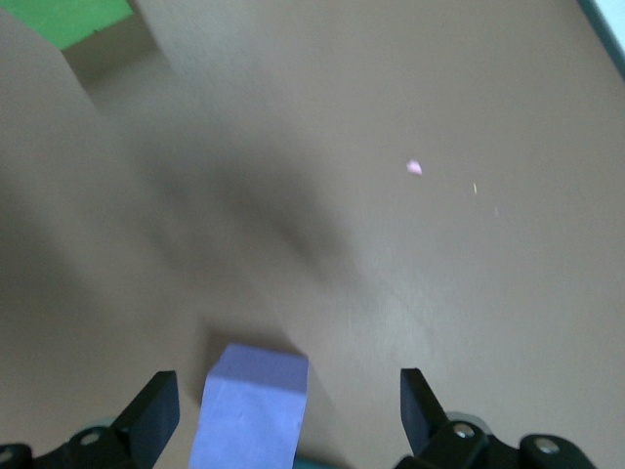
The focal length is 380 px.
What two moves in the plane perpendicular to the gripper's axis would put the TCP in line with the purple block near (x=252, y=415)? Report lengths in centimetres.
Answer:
left 2.6 / down 5.4
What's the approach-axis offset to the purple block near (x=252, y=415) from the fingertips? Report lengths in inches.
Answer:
2.2
